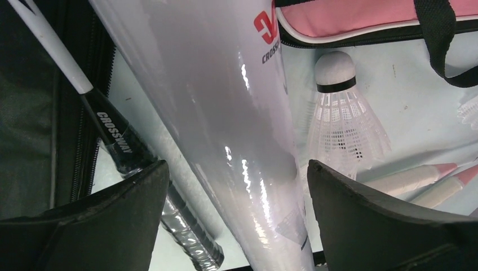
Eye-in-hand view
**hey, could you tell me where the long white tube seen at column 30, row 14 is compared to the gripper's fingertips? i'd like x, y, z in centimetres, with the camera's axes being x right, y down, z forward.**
(-7.9, -6.5, -5.7)

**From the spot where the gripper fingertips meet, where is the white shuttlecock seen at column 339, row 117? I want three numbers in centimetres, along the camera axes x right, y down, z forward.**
(7.3, -3.2, 2.5)

